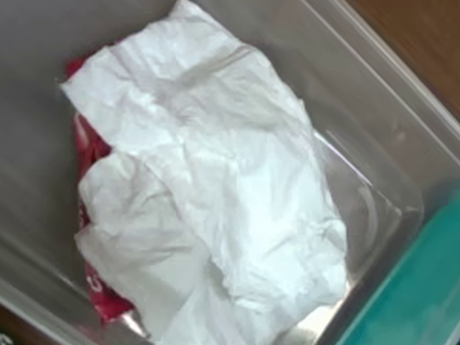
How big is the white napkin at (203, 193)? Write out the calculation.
True size ≈ 17.7 cm
Edges: (93, 55), (302, 317)
Size in the image = √((302 - 93)² + (317 - 55)²) = 335 px
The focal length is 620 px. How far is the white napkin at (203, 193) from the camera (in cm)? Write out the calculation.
Depth = focal length × true size / size in the image = 620 × 17.7 / 335 = 32.8 cm
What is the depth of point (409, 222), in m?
0.39
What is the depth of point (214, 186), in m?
0.30
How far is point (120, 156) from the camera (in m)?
0.28
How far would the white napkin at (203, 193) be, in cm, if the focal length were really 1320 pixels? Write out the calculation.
Depth = focal length × true size / size in the image = 1320 × 17.7 / 335 = 69.7 cm
